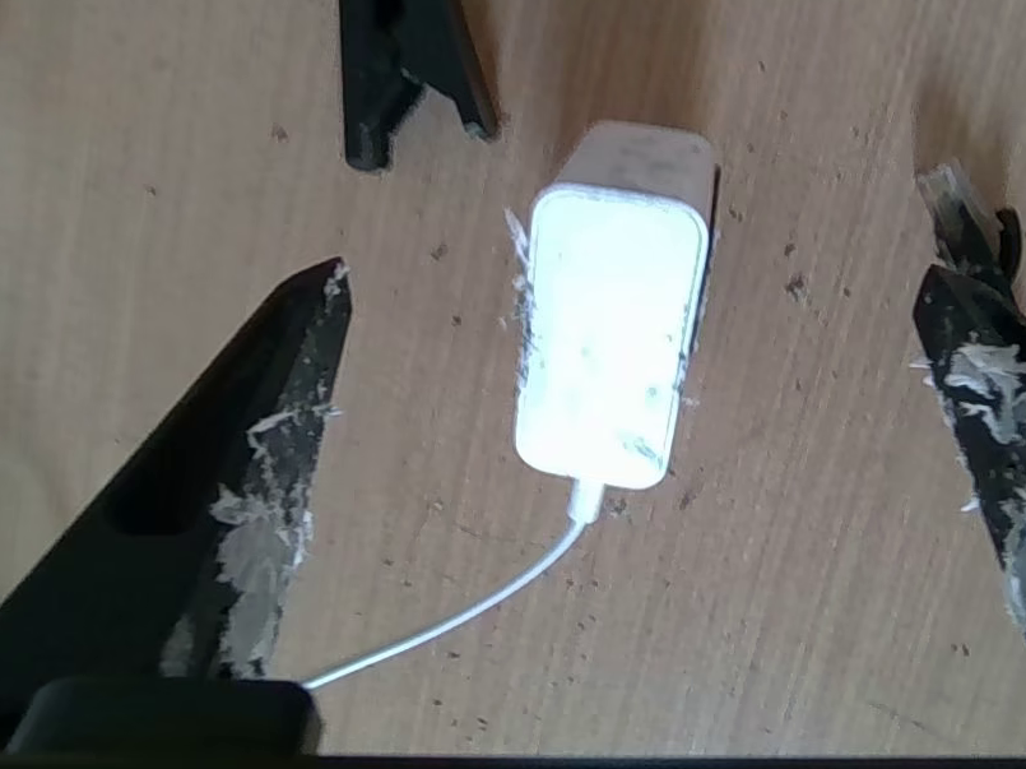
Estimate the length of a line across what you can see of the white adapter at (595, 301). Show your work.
Actual size ≈ 2.7 cm
Edges: (531, 295), (698, 313)
Size in pixels = √((698 - 531)² + (313 - 295)²) = 168 px
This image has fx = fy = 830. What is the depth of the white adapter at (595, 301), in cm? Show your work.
Depth = focal length · actual size / size in pixels = 830 · 2.7 / 168 = 13.3 cm
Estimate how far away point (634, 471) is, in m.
0.143
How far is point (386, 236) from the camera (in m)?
0.196
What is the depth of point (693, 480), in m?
0.198
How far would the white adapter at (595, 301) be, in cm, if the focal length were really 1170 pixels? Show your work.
Depth = focal length · actual size / size in pixels = 1170 · 2.7 / 168 = 18.8 cm
